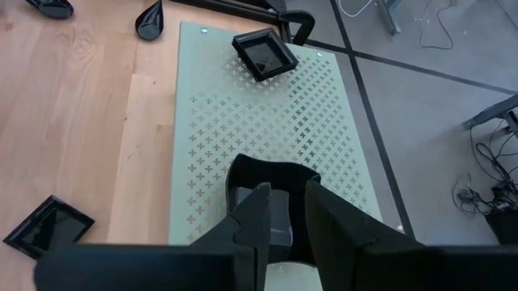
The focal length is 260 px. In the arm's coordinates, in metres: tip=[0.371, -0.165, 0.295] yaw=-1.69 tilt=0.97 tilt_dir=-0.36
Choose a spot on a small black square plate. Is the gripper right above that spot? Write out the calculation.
Small black square plate: pixel (54, 226)
Spot straight below the gripper: (193, 274)
Gap right in the image ≈ -0.173 m
Gap up in the image ≈ 0.043 m
Image right, in the arm's axes = (cos(yaw), sin(yaw)) = (cos(-1.69), sin(-1.69)) = (-0.119, -0.993)
Image up, in the arm's axes = (-sin(yaw), cos(yaw)) = (0.993, -0.119)
Move = gap right × image right + gap up × image up = -0.173 × (-0.119, -0.993) + 0.043 × (0.993, -0.119) = (0.063, 0.167) m
Target = tip + move = (0.371, -0.165) + (0.063, 0.167) = (0.434, 0.002) m
Length of the move = √(0.063² + 0.167²) = 0.178 m
Lined up (within 0.02 m)? 0.178 ≥ 0.02, so no
